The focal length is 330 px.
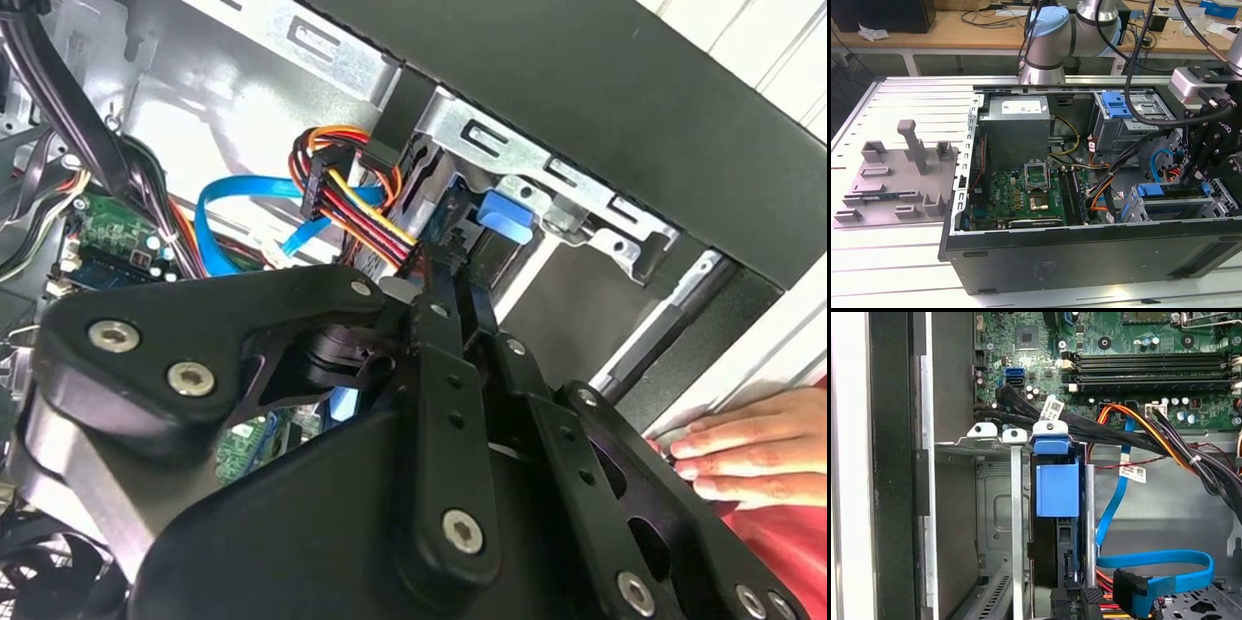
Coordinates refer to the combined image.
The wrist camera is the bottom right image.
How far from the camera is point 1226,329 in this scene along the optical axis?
0.949 feet

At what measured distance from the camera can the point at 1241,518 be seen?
0.20 meters

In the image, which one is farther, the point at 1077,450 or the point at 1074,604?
the point at 1077,450

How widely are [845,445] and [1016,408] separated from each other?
0.667 ft

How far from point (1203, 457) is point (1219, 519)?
101mm

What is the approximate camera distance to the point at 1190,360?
0.29 metres

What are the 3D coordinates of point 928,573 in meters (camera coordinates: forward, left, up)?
(0.159, 0.052, -0.052)

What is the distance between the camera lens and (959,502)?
26.5 cm

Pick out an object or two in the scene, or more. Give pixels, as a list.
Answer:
- blue ribbon cable (1156, 558)

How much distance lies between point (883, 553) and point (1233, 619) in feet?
0.81

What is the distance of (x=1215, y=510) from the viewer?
30.6 cm

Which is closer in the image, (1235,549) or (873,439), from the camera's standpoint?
(873,439)

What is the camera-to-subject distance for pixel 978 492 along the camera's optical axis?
32.2cm

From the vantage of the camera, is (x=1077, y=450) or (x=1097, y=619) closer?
(x=1097, y=619)

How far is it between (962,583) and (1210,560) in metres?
0.18

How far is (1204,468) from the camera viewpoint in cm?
23.5

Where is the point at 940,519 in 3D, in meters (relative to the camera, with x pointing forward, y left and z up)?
(0.217, 0.062, -0.035)

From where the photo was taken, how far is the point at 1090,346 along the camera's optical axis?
302 mm
